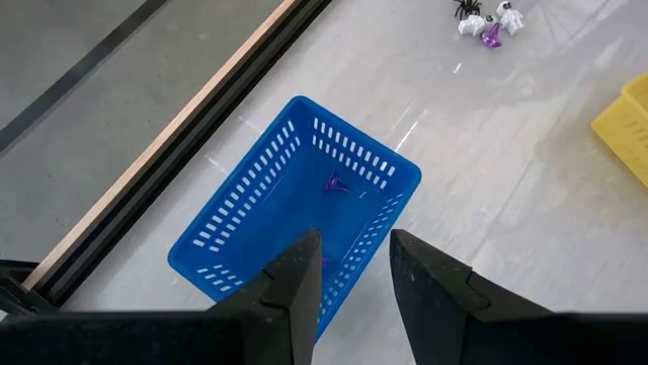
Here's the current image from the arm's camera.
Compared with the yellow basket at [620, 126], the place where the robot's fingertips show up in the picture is lower.
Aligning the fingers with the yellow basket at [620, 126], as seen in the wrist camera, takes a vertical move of 10 mm up.
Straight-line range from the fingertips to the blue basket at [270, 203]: 182 mm.
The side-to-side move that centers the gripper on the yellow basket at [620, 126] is 231 mm right.
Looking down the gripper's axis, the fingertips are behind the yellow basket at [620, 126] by 173 mm.
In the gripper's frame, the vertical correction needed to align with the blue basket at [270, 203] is 55 mm down.
